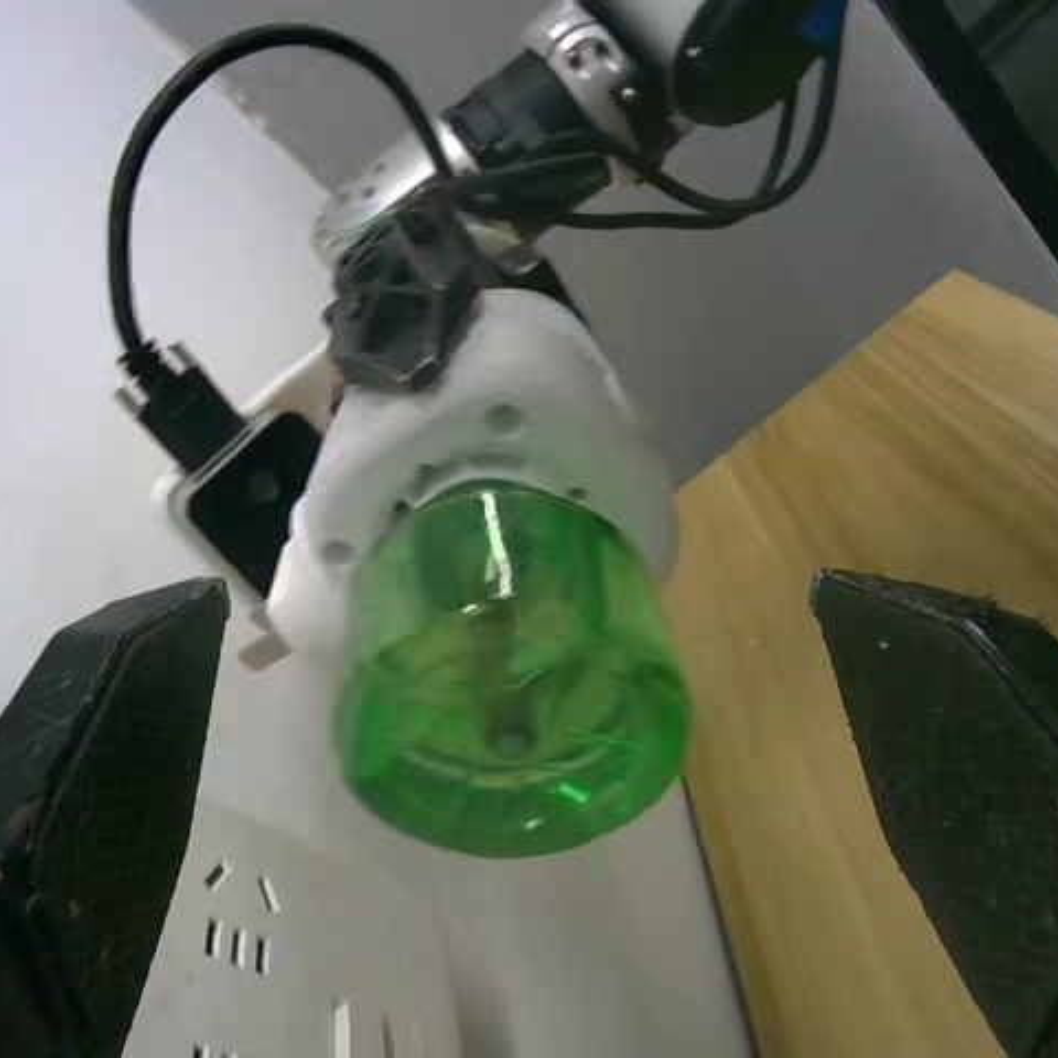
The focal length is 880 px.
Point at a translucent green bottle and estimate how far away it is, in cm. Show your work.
Location: (516, 704)
Endpoints: (494, 856), (540, 493)
Size in the image = √((540 − 494)² + (856 − 493)²) = 366 px
True size ≈ 5.0 cm
Depth = focal length × true size / size in the image = 880 × 5.0 / 366 = 12.0 cm
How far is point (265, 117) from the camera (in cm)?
75.8
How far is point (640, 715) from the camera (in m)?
0.112
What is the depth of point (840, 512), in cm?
51.4
